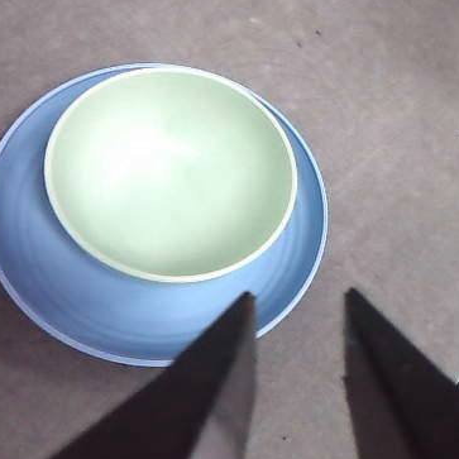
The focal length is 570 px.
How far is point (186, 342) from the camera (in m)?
0.327
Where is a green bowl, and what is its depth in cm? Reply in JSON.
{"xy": [172, 172], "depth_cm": 37.6}
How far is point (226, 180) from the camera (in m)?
0.383
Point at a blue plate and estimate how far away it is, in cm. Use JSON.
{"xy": [113, 315], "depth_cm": 32.1}
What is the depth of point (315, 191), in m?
0.392
